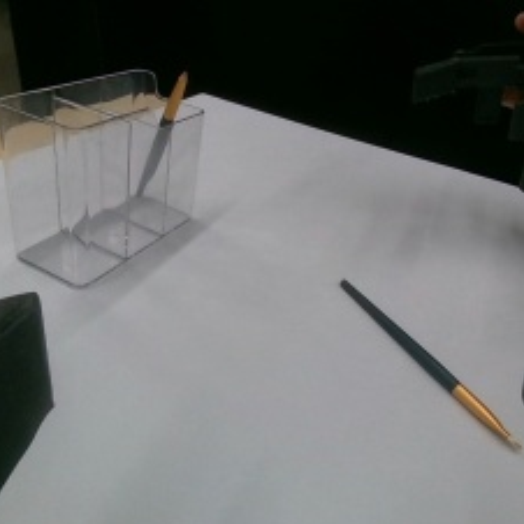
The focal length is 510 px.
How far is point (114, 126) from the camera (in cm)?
27.4
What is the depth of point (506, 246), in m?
0.432
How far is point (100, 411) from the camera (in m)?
0.237
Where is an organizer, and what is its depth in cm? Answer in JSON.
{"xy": [100, 168], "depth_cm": 27.7}
